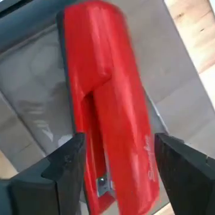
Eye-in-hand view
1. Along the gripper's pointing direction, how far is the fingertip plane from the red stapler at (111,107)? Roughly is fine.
~0.04 metres
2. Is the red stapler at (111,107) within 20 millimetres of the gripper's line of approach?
yep
